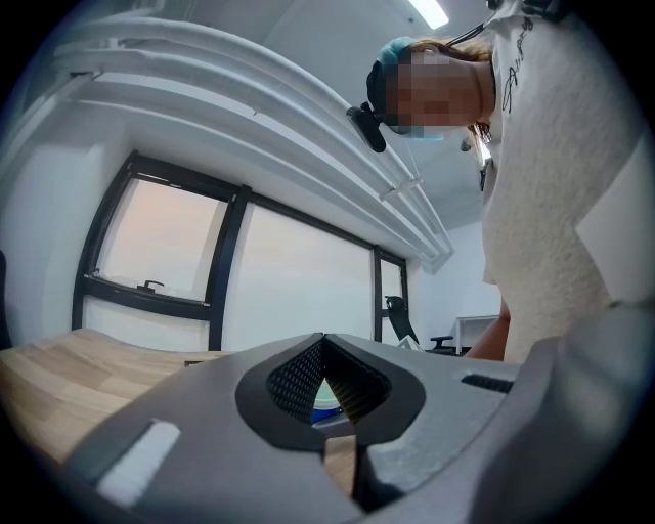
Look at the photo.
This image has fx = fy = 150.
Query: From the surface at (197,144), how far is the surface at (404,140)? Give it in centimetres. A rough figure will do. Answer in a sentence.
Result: The vector from the surface at (197,144) to the surface at (404,140) has a length of 257 centimeters.
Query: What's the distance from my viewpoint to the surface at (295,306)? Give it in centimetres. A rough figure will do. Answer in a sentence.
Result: In camera coordinates, the surface at (295,306) has a depth of 121 centimeters.
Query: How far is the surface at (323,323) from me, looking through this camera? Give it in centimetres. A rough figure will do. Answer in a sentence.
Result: The surface at (323,323) lies at roughly 133 centimeters from the camera.
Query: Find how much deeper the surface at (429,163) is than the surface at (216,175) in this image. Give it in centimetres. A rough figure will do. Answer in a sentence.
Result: Along the optical axis, the surface at (429,163) is offset behind the surface at (216,175) by 119 centimeters.
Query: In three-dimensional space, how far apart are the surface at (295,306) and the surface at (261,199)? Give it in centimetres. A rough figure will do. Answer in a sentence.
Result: The vector from the surface at (295,306) to the surface at (261,199) has a length of 92 centimeters.
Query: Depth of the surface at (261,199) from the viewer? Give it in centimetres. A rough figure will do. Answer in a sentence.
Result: Measured from the camera, the surface at (261,199) is 116 centimeters away.
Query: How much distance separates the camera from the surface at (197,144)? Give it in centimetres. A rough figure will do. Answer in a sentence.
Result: The z-distance from the camera to the surface at (197,144) is 65 centimeters.
